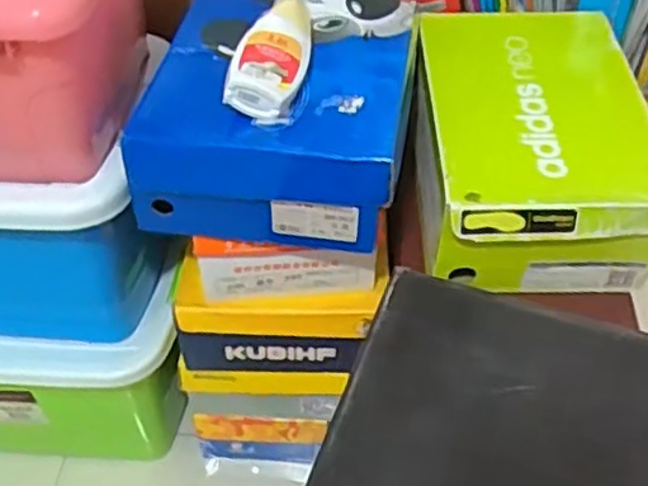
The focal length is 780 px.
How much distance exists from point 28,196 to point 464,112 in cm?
38.1

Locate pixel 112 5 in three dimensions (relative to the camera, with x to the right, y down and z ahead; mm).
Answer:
(-173, -193, 637)

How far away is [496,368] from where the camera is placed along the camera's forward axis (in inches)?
13.21

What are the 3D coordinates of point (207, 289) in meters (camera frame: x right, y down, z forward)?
(-0.106, 0.043, 0.709)

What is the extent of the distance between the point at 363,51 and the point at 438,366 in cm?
40.6

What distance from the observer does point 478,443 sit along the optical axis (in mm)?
312

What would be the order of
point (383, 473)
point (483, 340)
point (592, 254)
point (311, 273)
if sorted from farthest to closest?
point (311, 273) → point (592, 254) → point (483, 340) → point (383, 473)

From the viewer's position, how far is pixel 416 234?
0.742 metres

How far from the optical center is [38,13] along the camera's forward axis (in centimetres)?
53.7

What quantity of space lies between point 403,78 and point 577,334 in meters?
0.345

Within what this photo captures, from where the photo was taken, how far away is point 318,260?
72.0 cm

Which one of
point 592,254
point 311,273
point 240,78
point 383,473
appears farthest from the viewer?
point 311,273

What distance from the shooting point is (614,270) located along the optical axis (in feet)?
2.241

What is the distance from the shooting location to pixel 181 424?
97.2 cm

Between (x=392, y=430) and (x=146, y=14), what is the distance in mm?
600

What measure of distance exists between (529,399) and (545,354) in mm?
24

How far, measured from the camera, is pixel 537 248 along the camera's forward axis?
0.643m

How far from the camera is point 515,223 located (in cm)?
61.8

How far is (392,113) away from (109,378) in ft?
1.341

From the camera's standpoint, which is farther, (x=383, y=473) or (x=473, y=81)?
(x=473, y=81)

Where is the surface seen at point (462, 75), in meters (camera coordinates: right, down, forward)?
(0.130, -0.158, 0.741)

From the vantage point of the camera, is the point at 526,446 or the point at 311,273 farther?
the point at 311,273
